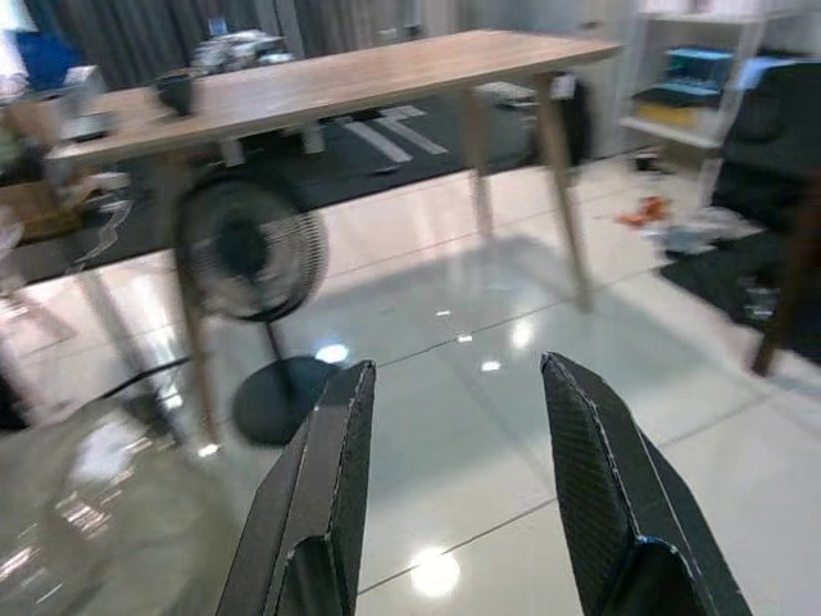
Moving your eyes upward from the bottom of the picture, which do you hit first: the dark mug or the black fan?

the black fan

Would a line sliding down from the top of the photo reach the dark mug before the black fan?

yes

